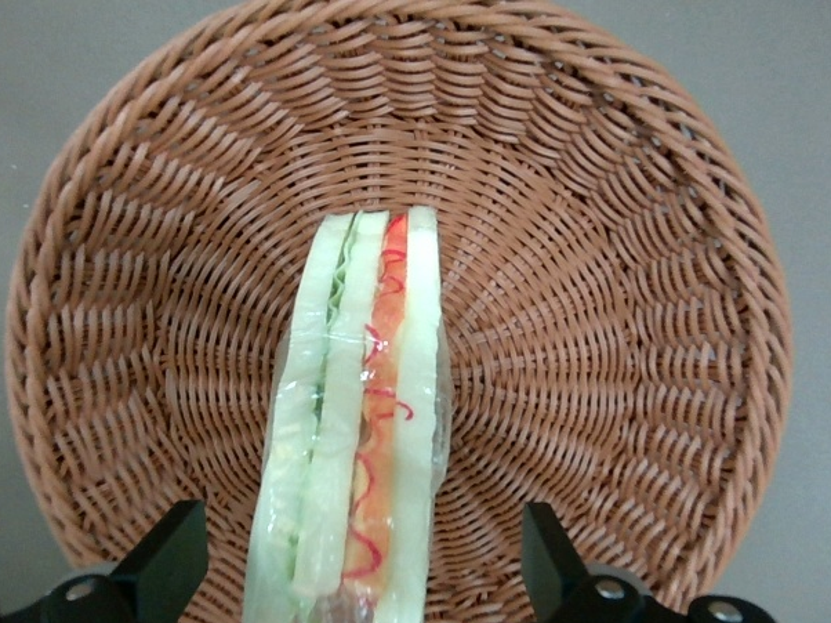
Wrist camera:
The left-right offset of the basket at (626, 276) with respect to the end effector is 10.8 cm right.
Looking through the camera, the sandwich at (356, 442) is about 15.5 cm away.
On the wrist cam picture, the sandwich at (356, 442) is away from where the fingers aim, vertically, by 2.4 cm up.
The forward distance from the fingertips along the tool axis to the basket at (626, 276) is 8.2 cm.
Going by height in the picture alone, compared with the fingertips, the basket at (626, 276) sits higher.
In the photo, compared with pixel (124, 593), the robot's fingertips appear higher.
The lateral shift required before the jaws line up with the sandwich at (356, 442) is 0.3 cm left.
